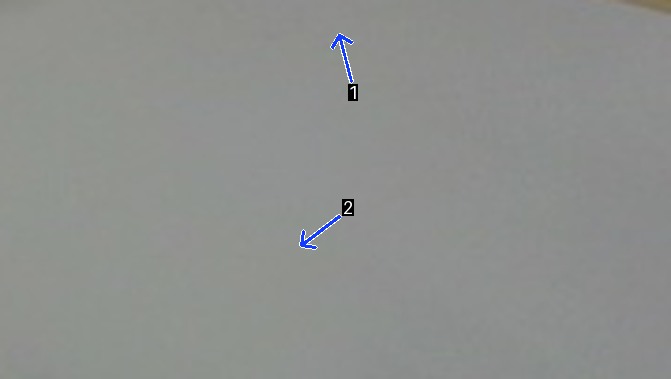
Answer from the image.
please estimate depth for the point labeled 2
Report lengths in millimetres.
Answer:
About 267mm
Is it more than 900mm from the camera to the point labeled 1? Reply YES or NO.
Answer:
NO
